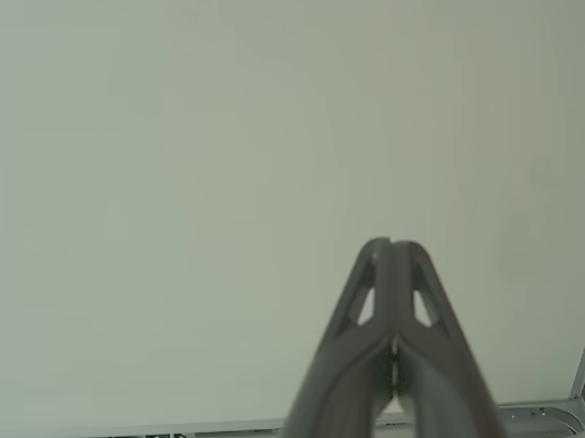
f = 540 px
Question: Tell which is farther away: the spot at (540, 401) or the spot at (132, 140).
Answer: The spot at (540, 401).

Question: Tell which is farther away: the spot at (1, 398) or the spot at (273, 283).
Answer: The spot at (1, 398).

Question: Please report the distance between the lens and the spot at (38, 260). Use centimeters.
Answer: Approx. 75.4 cm.

